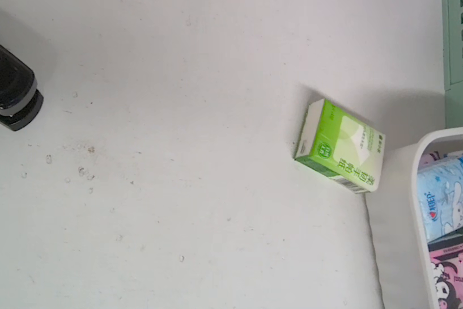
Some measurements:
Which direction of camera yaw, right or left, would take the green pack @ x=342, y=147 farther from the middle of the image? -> left
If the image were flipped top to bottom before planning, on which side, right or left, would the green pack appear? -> right
